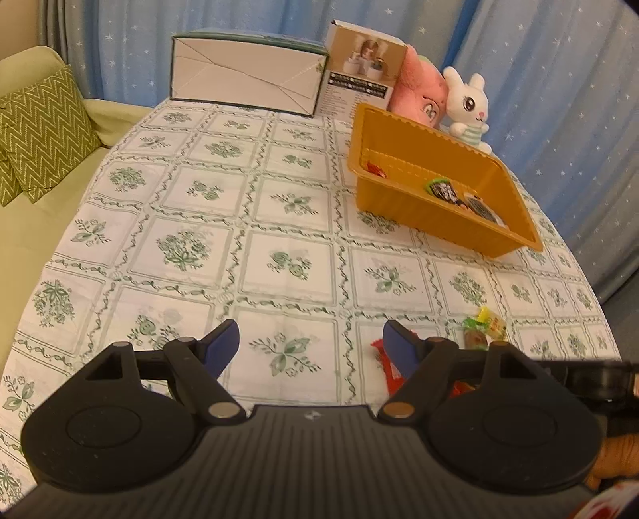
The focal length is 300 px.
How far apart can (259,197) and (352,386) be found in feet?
0.702

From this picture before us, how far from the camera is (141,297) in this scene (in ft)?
0.685

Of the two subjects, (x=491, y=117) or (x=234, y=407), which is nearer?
(x=234, y=407)

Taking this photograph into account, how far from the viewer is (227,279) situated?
9.54 inches

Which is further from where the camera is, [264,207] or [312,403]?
[264,207]

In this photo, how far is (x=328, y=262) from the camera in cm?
27.9

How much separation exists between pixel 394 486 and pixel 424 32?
0.782 metres

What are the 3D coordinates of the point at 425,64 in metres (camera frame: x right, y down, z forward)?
(0.222, -0.367, 0.470)

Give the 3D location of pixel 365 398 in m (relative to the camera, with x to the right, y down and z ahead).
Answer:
(0.040, 0.108, 0.199)

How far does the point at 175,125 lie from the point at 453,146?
1.414 ft

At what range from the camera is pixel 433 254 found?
32.2 centimetres

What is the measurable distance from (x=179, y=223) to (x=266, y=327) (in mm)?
135

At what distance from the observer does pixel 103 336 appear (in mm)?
178

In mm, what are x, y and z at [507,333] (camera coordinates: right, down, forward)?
(214, 89, 266)

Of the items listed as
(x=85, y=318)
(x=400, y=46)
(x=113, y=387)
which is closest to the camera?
(x=113, y=387)

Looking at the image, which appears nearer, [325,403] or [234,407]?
[234,407]

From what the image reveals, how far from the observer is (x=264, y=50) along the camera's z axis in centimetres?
40.2

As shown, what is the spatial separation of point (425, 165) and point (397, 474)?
46.9 cm

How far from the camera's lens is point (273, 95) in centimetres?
46.1

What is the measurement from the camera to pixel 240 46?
0.393 meters

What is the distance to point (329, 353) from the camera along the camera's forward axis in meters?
0.218

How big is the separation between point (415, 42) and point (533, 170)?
0.565 m

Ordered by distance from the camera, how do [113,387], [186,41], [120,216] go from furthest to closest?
1. [186,41]
2. [120,216]
3. [113,387]
